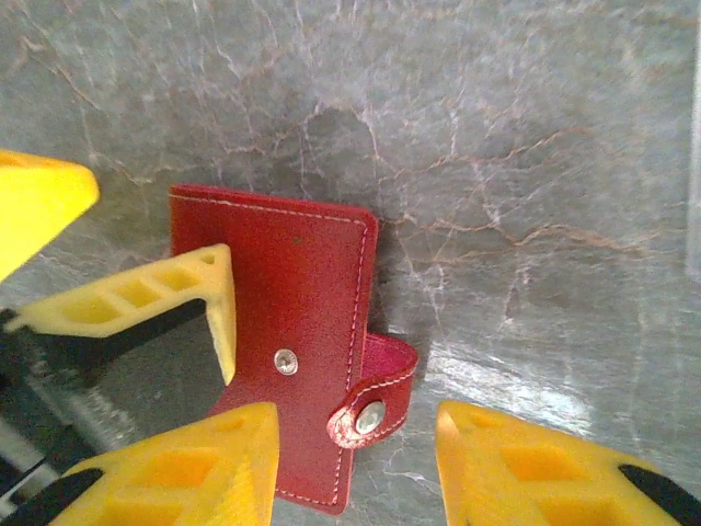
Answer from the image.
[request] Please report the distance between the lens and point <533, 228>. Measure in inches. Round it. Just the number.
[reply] 5
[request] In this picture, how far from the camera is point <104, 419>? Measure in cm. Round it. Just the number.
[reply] 9
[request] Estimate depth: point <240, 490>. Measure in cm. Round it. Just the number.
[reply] 7
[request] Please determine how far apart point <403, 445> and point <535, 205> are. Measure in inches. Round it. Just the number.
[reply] 4
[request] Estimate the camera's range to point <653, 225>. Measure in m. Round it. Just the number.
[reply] 0.11
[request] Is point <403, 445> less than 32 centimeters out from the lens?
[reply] Yes
